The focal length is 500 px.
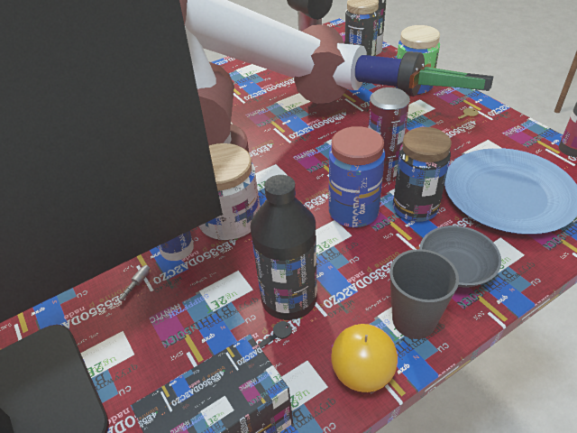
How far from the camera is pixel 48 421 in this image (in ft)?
1.647

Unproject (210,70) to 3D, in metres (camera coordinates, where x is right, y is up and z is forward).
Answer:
(-0.110, 0.205, 0.700)

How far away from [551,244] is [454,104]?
0.344 meters

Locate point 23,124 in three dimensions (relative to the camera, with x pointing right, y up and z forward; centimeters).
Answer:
(-18.8, 6.5, 35.3)

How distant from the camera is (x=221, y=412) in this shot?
43.1cm

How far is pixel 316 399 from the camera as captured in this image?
51.5cm

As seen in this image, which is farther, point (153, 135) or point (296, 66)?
point (296, 66)

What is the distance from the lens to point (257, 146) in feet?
2.730

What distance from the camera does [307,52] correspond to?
778mm

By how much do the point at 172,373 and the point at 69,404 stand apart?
106 millimetres

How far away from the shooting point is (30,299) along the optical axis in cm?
44.2

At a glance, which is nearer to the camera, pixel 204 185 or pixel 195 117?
pixel 195 117

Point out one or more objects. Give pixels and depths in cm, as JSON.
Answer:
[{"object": "plug", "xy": [135, 280], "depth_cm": 62.7}, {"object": "bottle", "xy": [285, 251], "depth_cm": 49.9}, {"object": "jar", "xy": [421, 173], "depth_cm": 62.3}, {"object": "key", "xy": [278, 333], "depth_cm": 57.0}]

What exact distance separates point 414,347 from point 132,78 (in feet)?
1.307

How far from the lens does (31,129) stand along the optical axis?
35.8 cm

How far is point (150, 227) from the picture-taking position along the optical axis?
47.5cm

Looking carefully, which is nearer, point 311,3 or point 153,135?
point 153,135

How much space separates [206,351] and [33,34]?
1.205ft
